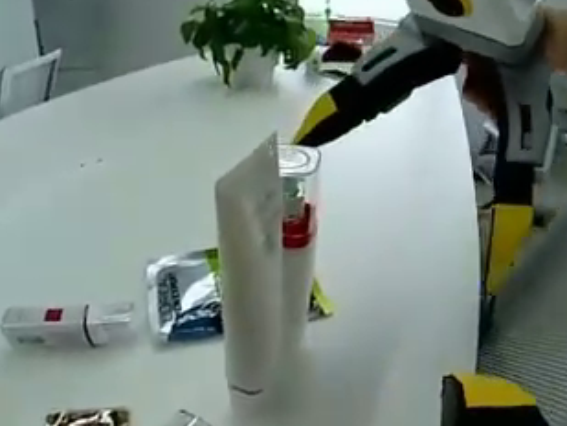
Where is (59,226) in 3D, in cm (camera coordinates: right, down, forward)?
(-28.2, 1.9, 43.4)

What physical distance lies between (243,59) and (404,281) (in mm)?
832

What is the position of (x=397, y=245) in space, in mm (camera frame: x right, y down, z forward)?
(132, 36, 432)

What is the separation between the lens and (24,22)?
216.3cm

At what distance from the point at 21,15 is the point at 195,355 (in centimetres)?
302.7

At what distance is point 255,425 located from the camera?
24.1 cm

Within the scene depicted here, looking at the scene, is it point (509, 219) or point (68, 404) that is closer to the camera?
point (509, 219)

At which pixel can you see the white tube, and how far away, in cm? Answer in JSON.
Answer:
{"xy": [252, 267], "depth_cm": 17.2}

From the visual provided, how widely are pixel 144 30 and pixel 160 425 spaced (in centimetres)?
298.8

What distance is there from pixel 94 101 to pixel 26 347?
907 mm

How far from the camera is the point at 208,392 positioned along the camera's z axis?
26.2 centimetres

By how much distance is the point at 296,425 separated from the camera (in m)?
0.243

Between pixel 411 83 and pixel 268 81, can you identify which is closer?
pixel 411 83

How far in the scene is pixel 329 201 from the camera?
1.689ft

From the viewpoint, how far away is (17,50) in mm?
2177

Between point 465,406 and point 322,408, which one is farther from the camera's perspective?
point 322,408

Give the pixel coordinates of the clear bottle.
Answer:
(298, 246)

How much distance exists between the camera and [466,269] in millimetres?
395

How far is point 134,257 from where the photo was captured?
1.291 feet
